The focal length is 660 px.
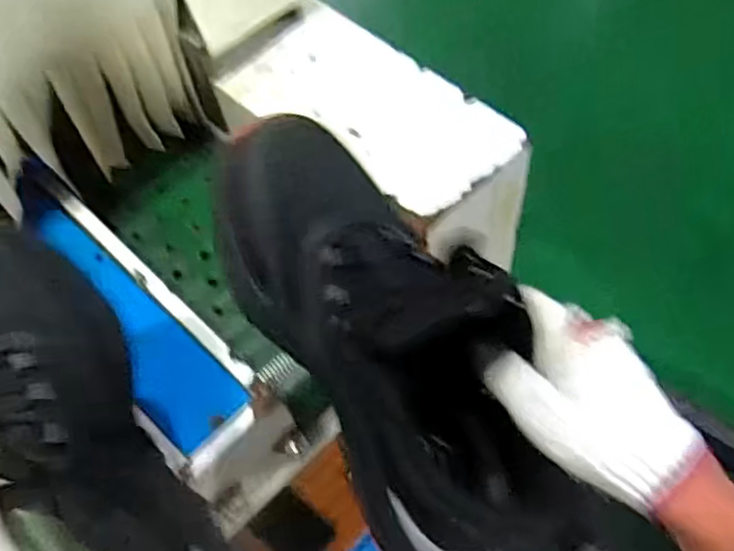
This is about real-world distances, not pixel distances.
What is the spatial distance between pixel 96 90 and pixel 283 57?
173 millimetres

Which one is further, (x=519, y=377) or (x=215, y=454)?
(x=215, y=454)

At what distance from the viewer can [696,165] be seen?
212.4 centimetres

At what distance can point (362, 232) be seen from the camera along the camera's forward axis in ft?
1.307

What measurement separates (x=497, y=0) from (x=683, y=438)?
2.610 meters

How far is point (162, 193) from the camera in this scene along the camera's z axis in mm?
712

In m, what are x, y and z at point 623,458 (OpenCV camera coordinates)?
(0.138, 0.099, 0.340)

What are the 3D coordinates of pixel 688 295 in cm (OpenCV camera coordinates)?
(109.3, 7.1, 218.6)

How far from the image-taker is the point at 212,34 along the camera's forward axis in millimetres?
629

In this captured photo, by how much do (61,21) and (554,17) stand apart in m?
2.403

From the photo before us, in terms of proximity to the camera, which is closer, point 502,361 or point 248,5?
point 502,361

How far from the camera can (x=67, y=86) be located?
2.023 feet

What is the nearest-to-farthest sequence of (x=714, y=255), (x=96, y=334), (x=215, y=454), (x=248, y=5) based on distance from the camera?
(x=96, y=334)
(x=215, y=454)
(x=248, y=5)
(x=714, y=255)

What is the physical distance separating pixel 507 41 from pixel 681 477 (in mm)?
2562

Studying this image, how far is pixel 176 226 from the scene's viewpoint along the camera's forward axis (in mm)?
693

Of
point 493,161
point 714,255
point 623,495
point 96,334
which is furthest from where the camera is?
point 714,255

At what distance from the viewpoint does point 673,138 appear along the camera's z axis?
2.224 meters

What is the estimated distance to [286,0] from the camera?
0.660 m

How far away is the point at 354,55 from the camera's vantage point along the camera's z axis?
0.670 metres

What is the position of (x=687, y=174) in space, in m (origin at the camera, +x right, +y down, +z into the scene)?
(1.048, -0.323, 2.147)

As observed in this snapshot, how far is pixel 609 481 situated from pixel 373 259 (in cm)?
17.9

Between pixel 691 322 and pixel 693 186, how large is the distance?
17.74 inches

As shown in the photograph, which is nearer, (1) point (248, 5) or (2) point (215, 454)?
(2) point (215, 454)
